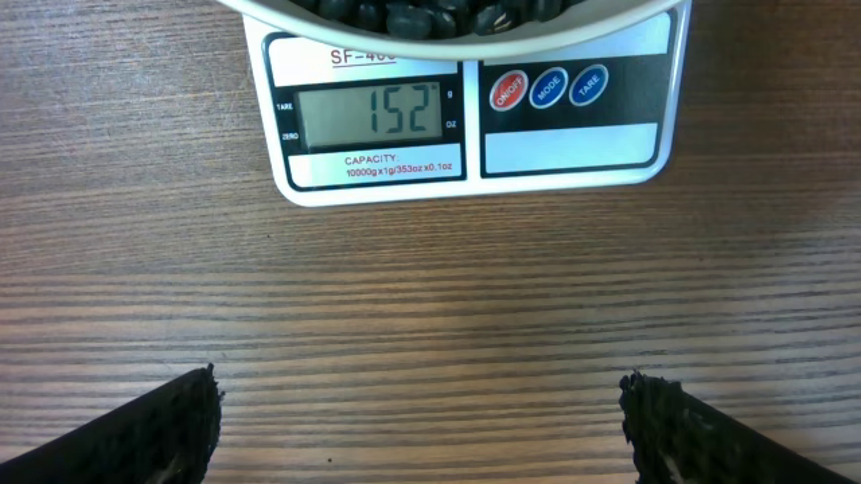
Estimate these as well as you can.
the display, width
Give it in centimetres. Answer: 1.9
Along whichever side is longest, how long is the display in centimetres? Answer: 5.0
